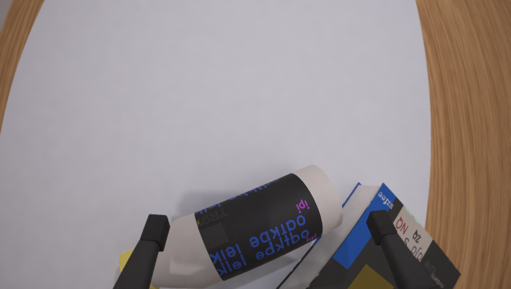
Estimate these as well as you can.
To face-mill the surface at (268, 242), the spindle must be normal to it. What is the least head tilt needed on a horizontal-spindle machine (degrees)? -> About 79°
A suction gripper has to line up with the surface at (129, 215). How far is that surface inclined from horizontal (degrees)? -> About 0°
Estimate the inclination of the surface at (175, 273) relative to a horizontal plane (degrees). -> About 21°
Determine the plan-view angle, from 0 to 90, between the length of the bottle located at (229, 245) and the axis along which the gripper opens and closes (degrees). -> About 21°
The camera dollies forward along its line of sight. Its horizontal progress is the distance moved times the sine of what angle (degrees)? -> About 13°
